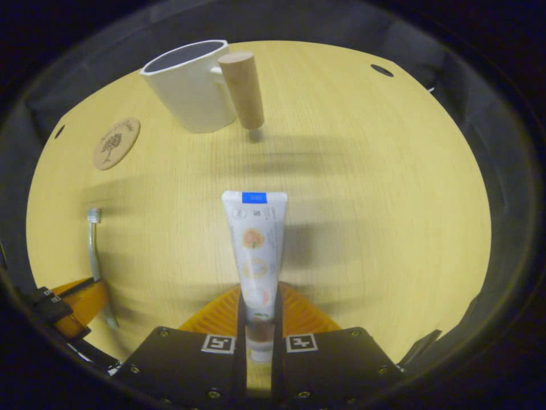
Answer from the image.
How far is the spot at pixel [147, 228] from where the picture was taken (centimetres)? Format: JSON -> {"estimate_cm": 14.2}
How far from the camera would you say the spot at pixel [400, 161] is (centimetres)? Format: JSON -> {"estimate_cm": 17.1}
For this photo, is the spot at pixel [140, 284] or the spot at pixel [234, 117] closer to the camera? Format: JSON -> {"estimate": "spot at pixel [140, 284]"}
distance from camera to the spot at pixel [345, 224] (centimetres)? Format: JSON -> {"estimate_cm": 14.8}
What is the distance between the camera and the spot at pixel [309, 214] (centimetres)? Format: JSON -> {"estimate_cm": 14.9}
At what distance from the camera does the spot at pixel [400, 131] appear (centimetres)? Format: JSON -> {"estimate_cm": 18.6}
